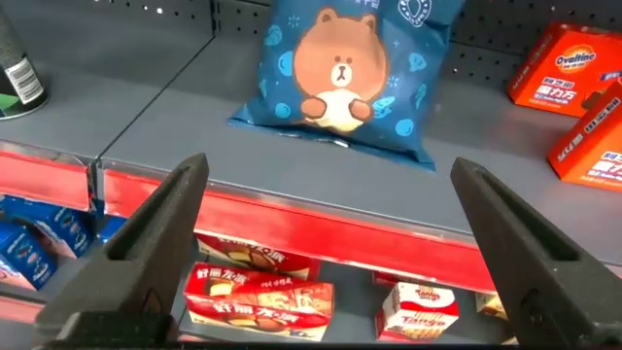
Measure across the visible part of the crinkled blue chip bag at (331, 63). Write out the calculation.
Actual span ≈ 16.7 cm
Edge pixels: (262, 52), (435, 82)
Span in pixels = √((435 − 262)² + (82 − 52)²) = 176 px
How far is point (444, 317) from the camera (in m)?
0.52
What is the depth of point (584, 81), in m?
0.41
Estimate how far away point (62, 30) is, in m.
0.42
